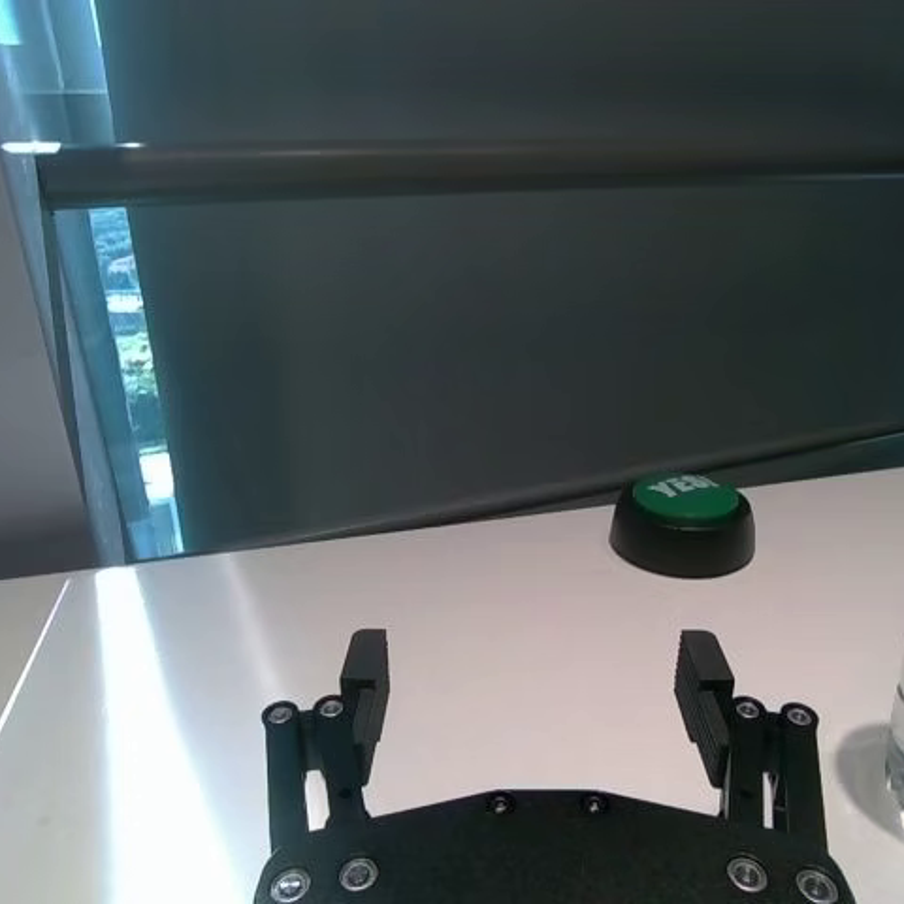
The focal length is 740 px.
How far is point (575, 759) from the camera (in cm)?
30.1
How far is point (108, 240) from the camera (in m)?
0.812
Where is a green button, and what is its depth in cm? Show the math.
Position in the image: (686, 498)
Opposite edges: (635, 498), (739, 498)
Size in the image = 739 - 635 = 104 px
Physical size ≈ 6.2 cm
Distance from the camera = focal length * physical size / size in the image = 740 * 6.2 / 104 = 44.1 cm
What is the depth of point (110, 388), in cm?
86.3
